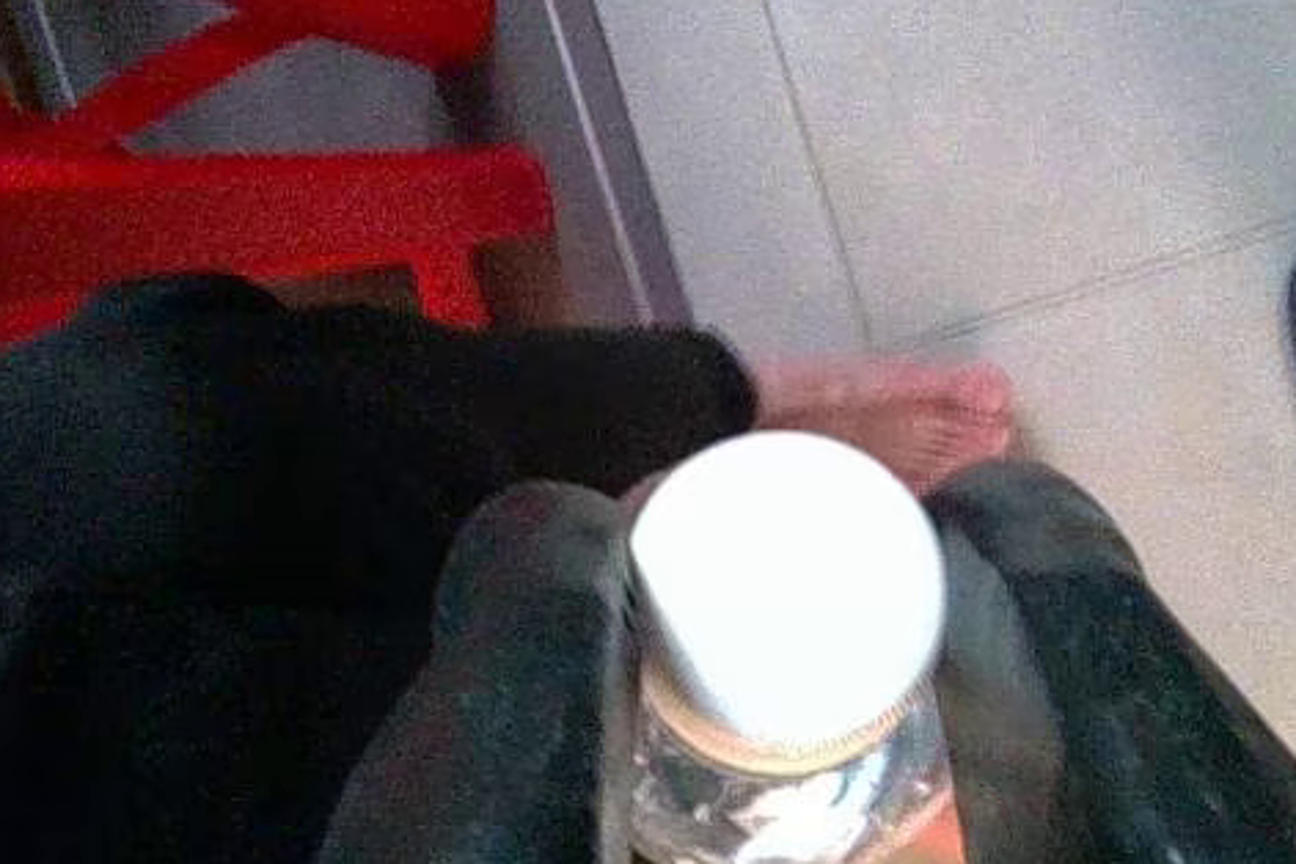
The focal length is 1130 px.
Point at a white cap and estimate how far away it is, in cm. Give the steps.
Location: (788, 568)
Edges: (645, 615), (941, 587)
Size in the image = √((941 − 645)² + (615 − 587)²) = 297 px
Actual size ≈ 2.3 cm
Depth = focal length × actual size ÷ size in the image = 1130 × 2.3 ÷ 297 = 8.8 cm
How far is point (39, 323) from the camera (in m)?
0.421
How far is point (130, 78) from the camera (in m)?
0.680
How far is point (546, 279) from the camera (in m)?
0.727
